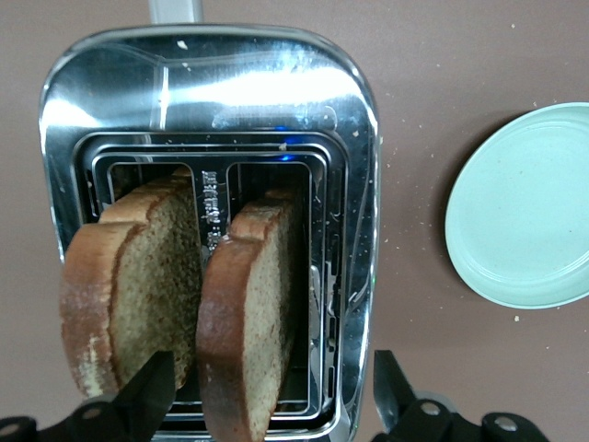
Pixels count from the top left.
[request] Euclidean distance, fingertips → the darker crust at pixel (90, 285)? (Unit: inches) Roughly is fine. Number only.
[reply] 3
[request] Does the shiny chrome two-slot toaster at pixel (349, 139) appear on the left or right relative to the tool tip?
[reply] right
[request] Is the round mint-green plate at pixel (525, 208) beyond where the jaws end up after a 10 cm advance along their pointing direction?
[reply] yep
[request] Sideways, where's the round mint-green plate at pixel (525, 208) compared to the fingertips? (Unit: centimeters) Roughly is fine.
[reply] 23 to the right
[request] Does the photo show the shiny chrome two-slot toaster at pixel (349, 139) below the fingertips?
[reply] nope
